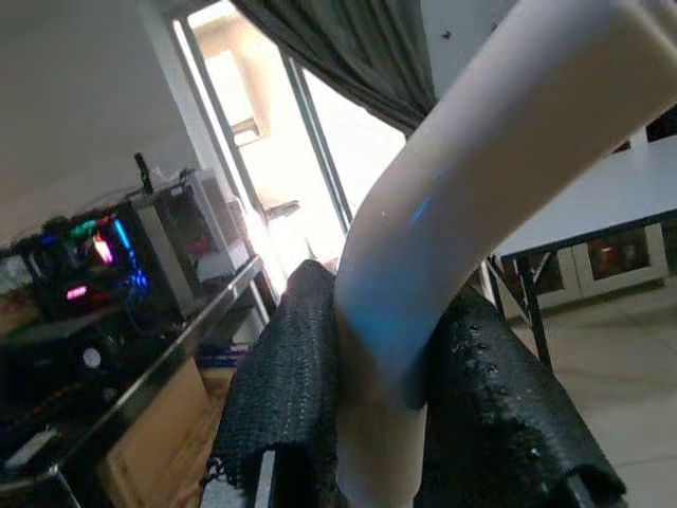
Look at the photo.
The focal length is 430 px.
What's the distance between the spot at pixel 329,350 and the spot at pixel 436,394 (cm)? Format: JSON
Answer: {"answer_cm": 2.1}
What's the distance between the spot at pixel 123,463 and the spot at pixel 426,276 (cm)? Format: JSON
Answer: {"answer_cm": 107.5}
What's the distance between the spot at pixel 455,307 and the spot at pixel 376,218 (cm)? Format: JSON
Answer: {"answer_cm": 2.1}
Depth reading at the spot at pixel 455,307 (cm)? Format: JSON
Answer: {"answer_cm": 7.3}
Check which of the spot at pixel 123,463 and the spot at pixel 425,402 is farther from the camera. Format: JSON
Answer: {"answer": "spot at pixel 123,463"}
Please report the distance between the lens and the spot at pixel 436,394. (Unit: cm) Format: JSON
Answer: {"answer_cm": 7.0}
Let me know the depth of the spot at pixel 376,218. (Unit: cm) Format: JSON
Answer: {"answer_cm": 6.8}
